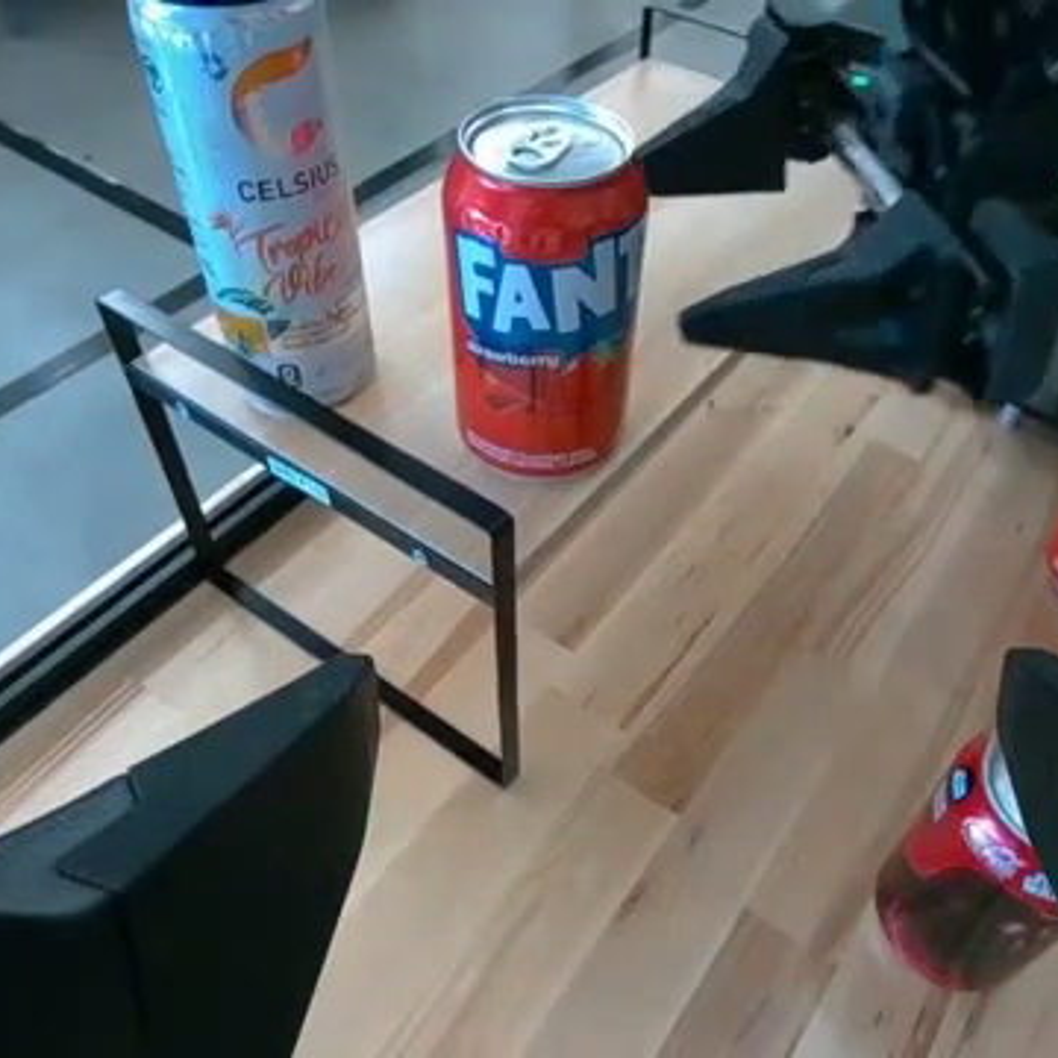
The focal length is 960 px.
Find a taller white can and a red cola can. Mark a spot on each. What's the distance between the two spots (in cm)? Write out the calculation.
Taller white can: pixel (233, 54), depth ~ 27.4 cm
Red cola can: pixel (971, 921), depth ~ 34.5 cm
Gap in the image plane ~ 37.0 cm
Depth gap = 34.5 - 27.4 = 7.1 cm
Straight-line distance = sqrt(gap in the image plane**2 + depth gap**2) = sqrt(37.0**2 + 7.1**2) = 37.7 cm
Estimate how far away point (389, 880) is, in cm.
40.9
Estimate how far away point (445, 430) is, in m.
0.378
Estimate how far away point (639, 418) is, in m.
0.390
